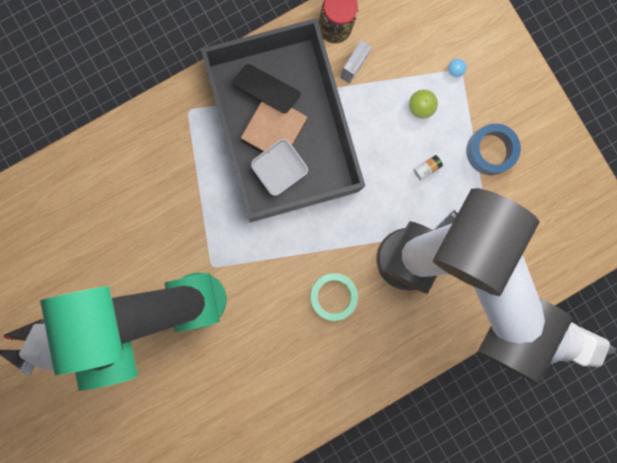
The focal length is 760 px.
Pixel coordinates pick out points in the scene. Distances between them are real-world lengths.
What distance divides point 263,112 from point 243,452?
0.76 meters

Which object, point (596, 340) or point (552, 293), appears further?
point (552, 293)

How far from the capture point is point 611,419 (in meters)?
2.62

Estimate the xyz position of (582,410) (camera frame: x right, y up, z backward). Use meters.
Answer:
(0.932, -0.610, -2.613)

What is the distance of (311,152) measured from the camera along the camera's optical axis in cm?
174.6

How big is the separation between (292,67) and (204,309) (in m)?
0.62

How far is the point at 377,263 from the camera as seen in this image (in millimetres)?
1719

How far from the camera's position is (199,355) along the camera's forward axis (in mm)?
1706

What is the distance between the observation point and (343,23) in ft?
5.36

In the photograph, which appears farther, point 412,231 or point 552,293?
point 552,293

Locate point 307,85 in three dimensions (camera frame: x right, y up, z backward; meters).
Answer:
(-0.002, 0.336, -1.755)

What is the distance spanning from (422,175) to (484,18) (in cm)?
41.0

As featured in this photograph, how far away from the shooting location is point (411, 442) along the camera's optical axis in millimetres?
2571

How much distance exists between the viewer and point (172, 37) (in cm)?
260.8

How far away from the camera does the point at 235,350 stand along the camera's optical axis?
171.2 centimetres

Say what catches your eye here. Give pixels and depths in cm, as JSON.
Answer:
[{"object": "jar", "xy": [338, 17], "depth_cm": 163.1}, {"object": "box", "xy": [272, 128], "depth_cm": 169.0}, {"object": "phone", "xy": [266, 88], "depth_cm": 169.1}, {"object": "battery", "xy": [428, 168], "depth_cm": 173.0}]

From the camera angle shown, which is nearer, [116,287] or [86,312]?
[86,312]

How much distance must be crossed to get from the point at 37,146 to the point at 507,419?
184.4 cm
